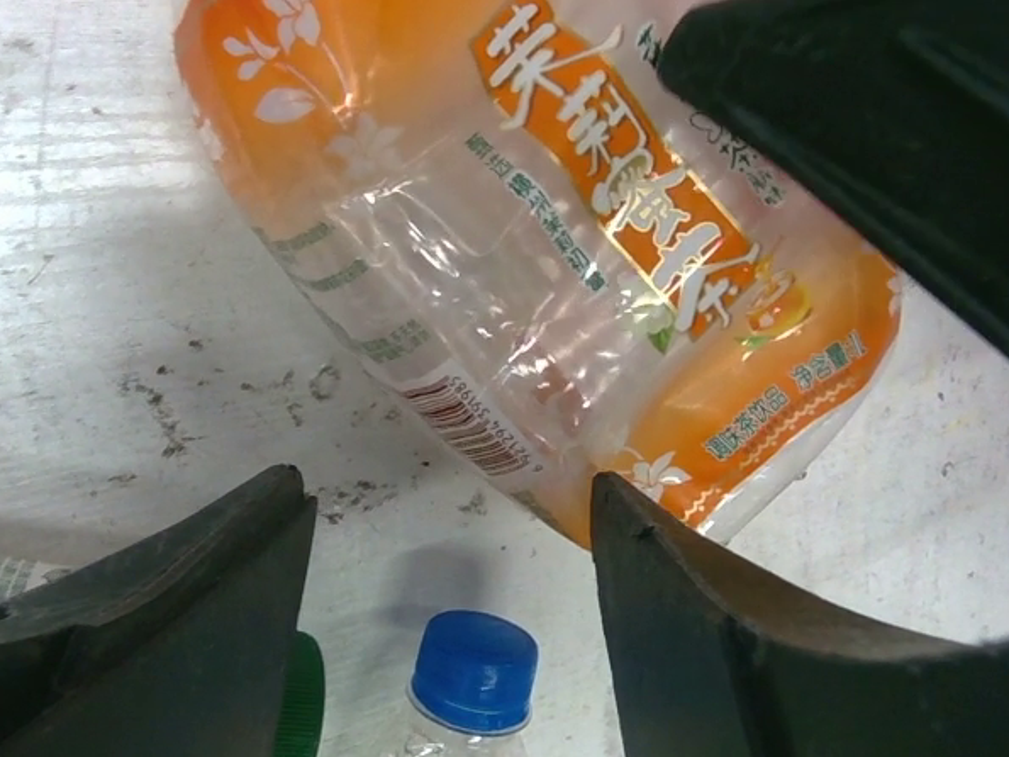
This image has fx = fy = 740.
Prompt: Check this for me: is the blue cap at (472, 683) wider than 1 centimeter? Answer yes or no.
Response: Yes.

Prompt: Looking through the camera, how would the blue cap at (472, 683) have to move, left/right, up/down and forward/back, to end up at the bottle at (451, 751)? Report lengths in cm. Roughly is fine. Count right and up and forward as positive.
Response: -1, -4, +5

